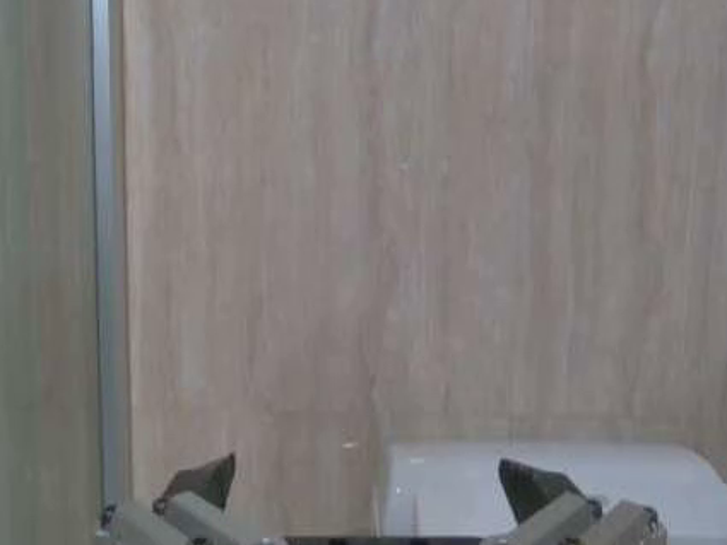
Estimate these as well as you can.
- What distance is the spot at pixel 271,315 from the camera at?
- 79.7 cm
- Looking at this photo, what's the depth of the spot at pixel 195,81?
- 77.9 cm
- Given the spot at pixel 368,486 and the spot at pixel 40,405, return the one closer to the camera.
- the spot at pixel 40,405
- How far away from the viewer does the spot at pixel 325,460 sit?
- 81.1 cm
